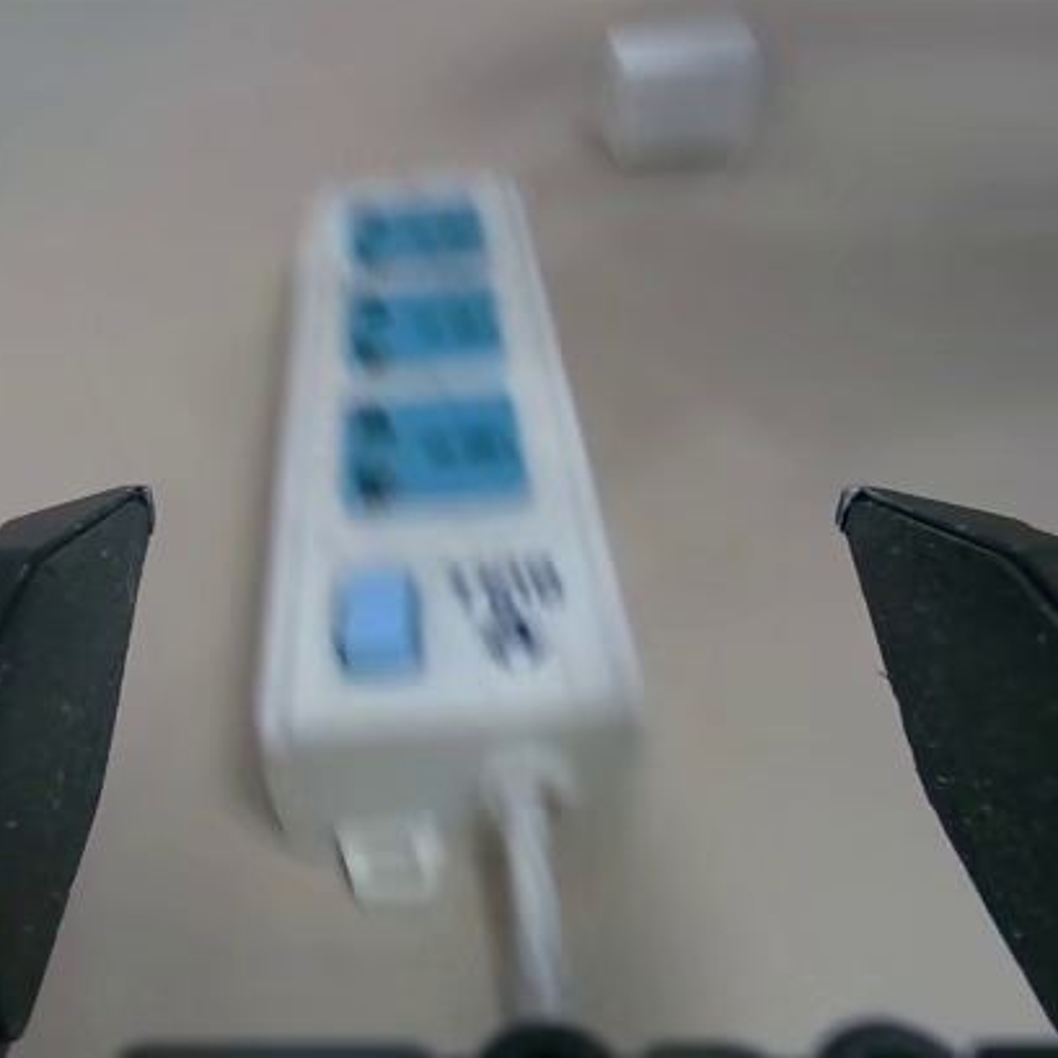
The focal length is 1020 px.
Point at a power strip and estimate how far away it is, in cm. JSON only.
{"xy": [451, 658], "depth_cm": 15.2}
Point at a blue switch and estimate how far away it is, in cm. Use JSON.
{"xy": [376, 629], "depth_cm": 15.3}
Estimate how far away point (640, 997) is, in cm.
15.0
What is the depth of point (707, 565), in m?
0.215
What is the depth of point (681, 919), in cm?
15.9
